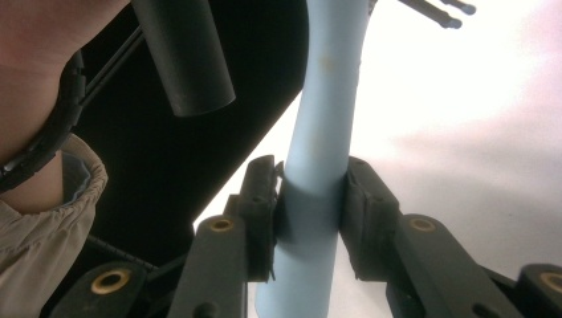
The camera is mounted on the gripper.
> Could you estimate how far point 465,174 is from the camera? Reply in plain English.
Close to 0.148 meters.
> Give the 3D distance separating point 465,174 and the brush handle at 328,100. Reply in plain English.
About 0.109 meters apart.
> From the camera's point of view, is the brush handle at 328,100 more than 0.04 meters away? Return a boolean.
True
